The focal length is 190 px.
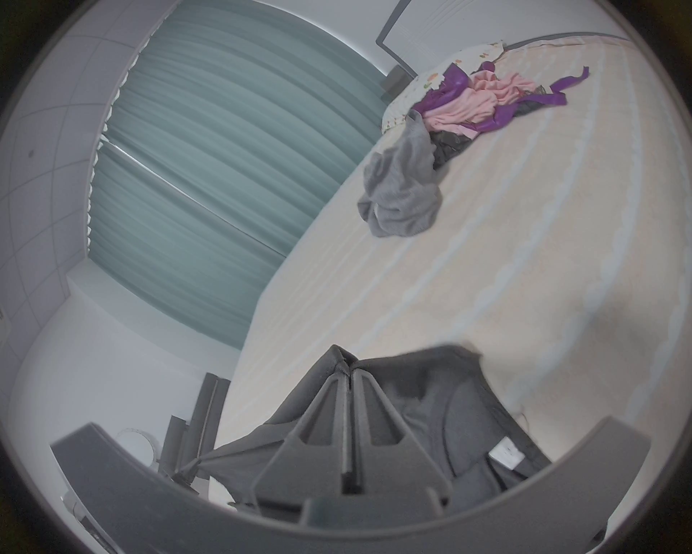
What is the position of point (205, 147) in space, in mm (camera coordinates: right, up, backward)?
(-1097, 1012, -1057)

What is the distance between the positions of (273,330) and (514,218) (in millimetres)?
738

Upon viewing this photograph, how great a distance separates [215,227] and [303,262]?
1.203 m

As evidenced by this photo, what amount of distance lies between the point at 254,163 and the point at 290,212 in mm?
486

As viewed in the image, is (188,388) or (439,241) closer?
(439,241)

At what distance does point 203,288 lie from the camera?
1732mm

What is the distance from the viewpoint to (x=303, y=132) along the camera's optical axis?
1149 millimetres

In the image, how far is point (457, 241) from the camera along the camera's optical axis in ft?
0.674

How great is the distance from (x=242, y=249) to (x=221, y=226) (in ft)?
0.913

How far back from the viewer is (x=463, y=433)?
9.5cm

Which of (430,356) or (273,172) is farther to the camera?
(273,172)

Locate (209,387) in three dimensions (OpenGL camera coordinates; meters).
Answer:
(-1.515, -1.220, -1.594)

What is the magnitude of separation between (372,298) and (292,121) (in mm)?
1486

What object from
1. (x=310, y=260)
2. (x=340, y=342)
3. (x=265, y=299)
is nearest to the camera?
(x=340, y=342)

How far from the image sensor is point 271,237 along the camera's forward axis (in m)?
1.531

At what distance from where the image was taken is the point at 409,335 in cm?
19.8

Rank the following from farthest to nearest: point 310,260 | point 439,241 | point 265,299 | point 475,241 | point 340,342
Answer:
point 265,299
point 310,260
point 340,342
point 439,241
point 475,241

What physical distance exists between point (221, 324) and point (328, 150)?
2.251m

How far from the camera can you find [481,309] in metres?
0.147

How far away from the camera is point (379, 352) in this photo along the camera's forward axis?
0.218 metres

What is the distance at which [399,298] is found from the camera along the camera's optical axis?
0.238 metres

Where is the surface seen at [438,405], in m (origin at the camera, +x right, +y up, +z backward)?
(0.075, -0.104, -0.124)

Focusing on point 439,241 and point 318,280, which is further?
point 318,280
